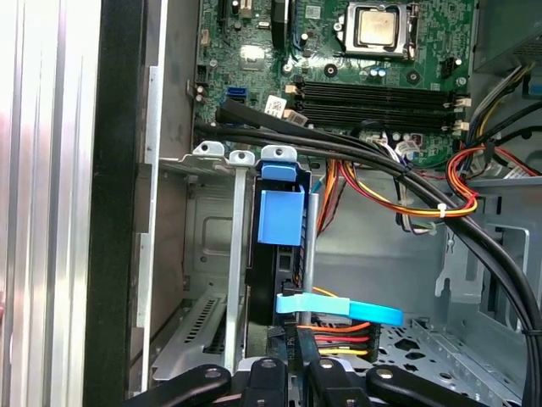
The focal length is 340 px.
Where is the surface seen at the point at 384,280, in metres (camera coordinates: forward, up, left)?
(0.324, -0.071, -0.109)

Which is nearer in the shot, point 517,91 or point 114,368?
point 114,368

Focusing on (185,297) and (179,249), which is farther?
(185,297)

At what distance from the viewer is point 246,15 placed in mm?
294

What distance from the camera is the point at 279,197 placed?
0.164 m

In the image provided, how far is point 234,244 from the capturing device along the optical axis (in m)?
0.164

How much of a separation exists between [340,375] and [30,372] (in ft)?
1.187

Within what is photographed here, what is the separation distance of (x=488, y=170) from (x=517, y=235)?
0.288ft

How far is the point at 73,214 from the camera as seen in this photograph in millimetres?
324

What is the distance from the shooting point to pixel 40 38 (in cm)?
31.7

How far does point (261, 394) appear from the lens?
9.2cm

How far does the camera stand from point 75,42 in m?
0.317

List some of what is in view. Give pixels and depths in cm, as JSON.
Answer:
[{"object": "disk", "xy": [279, 247], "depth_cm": 16.9}]

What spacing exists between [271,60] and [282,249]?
7.89 inches

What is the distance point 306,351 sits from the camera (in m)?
0.126

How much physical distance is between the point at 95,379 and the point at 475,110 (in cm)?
35.0

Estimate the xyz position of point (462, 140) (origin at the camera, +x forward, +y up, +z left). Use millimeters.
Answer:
(297, 60, -172)

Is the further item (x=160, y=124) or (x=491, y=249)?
(x=491, y=249)
